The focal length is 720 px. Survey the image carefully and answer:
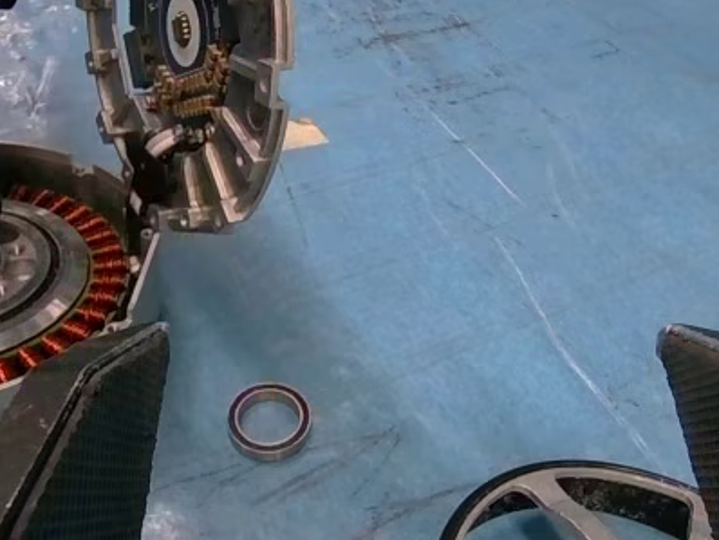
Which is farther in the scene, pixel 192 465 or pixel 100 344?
pixel 192 465

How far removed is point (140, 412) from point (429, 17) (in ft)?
0.976

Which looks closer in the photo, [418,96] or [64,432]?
[64,432]

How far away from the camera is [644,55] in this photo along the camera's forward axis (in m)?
0.330

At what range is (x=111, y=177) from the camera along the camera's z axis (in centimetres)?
18.7

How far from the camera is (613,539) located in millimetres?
135

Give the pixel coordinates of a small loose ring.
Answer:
(270, 421)

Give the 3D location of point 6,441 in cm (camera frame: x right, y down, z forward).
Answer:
(-3.3, 1.6, 6.5)

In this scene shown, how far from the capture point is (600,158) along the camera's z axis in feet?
0.880

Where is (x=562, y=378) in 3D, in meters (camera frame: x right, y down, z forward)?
(0.055, 0.029, 0.193)

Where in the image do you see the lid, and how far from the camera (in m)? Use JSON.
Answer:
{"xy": [190, 47], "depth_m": 0.150}

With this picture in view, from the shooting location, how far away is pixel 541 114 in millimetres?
286

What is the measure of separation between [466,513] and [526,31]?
26.3cm

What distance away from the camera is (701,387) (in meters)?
0.092

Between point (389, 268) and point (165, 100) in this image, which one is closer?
point (165, 100)

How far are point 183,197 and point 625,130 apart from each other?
0.195 m

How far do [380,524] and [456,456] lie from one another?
0.026 meters

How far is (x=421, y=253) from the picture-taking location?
0.729ft

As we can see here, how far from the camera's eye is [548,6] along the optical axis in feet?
1.178
